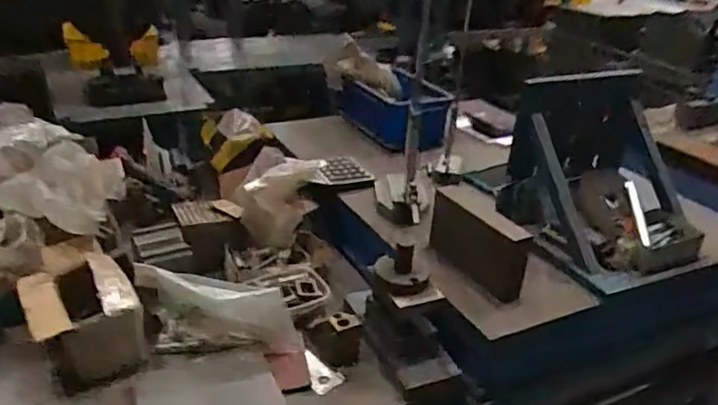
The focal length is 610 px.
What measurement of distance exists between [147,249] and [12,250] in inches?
8.23

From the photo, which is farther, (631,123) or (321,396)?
(631,123)

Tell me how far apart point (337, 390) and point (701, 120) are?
5.122ft

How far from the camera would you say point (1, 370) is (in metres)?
0.959

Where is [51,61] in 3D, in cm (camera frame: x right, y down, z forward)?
(-109.8, -50.3, 218.4)

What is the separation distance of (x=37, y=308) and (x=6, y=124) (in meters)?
0.533

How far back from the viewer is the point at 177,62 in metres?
2.457

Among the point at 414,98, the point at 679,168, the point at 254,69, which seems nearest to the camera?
the point at 414,98

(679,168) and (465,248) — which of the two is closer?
(465,248)

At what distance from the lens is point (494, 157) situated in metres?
1.496

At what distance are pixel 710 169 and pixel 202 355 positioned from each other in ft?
4.872

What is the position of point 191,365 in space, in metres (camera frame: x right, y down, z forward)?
(-0.253, 0.246, 0.924)

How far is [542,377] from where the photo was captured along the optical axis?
3.314 ft

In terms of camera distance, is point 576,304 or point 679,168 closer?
point 576,304

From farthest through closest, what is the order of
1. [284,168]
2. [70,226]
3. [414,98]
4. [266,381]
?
[414,98] → [284,168] → [70,226] → [266,381]

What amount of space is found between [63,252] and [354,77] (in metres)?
0.937

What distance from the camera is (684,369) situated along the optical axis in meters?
1.244

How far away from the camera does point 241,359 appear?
94.3cm

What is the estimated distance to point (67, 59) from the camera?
2.157 metres

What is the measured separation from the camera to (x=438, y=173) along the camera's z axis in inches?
53.29

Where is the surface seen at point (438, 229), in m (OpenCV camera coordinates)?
(0.146, 0.049, 1.116)

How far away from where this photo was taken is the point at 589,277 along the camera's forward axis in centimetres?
103.4

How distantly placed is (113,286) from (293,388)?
320 millimetres
